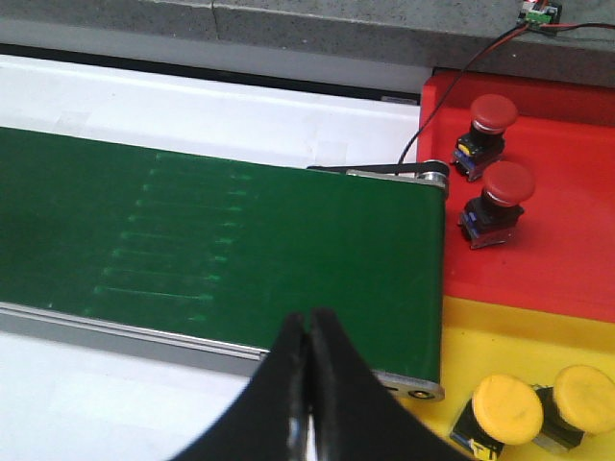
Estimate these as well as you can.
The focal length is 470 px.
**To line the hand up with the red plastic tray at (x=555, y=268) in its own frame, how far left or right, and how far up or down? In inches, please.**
right: 8.1, down: 4.2

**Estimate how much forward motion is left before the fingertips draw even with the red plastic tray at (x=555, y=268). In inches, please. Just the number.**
10.4

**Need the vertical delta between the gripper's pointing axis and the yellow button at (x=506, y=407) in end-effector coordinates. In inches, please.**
down: 4.8

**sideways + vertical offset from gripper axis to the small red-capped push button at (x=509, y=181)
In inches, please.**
right: 5.9, down: 1.1

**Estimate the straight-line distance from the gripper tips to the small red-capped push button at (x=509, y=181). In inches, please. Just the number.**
11.4

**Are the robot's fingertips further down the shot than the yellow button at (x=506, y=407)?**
no

